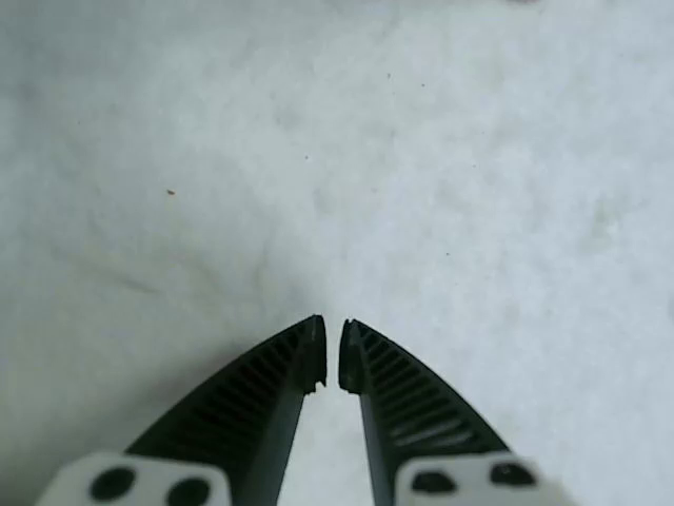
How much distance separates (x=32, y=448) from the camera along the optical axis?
13.3 cm

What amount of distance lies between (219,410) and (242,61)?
11.3cm

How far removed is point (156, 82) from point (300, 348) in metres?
0.096

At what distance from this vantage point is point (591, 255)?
181mm

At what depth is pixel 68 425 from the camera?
0.447 ft

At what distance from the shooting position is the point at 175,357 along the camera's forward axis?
14.5cm

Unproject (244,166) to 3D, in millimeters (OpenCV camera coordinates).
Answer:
(-33, -28, 154)

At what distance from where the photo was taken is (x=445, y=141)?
171 millimetres

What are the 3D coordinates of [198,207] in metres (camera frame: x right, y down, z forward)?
(-0.046, -0.015, 0.150)

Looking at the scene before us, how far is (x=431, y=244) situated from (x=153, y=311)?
9.4 cm

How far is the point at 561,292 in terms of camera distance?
0.175 m

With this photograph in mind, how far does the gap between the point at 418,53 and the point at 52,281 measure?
14.1 cm

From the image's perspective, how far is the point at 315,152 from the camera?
160mm

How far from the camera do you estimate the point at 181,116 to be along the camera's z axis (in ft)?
0.494

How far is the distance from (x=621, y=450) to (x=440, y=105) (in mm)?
144

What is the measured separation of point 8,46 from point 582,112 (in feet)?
0.638

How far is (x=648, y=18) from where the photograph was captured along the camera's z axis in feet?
0.625

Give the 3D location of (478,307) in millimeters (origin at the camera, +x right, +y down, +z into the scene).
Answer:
(47, 19, 169)
